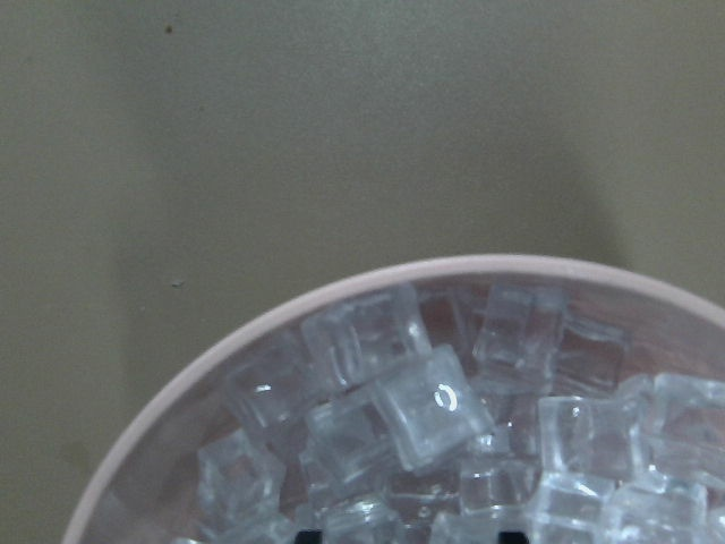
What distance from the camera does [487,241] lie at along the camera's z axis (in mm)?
205

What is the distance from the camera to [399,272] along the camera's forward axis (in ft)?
0.372

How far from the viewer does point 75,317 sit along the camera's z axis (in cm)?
20.9

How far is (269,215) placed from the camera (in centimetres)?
20.4

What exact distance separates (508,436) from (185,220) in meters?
0.141

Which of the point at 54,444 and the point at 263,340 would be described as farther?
the point at 54,444

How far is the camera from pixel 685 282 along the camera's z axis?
0.673 ft

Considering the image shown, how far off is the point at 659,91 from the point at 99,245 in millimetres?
224

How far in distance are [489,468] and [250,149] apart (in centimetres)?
14.1

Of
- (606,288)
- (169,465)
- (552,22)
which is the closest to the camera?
(606,288)

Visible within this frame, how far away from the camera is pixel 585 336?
0.146 m

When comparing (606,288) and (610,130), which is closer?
(606,288)

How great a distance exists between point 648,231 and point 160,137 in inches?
7.58

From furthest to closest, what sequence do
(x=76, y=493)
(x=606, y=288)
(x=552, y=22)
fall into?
1. (x=76, y=493)
2. (x=552, y=22)
3. (x=606, y=288)

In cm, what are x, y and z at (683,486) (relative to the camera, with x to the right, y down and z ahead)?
(8.8, 6.0, 14.4)

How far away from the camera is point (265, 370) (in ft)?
0.463

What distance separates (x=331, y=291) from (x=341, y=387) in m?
0.042

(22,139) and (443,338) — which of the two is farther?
(22,139)

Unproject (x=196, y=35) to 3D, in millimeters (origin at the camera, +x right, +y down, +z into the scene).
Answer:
(-63, -89, 198)

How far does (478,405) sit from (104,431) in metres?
0.154

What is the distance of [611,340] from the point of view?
144 millimetres

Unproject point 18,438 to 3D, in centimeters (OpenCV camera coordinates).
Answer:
(-14.2, 6.9, 21.5)

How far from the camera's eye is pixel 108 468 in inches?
4.45
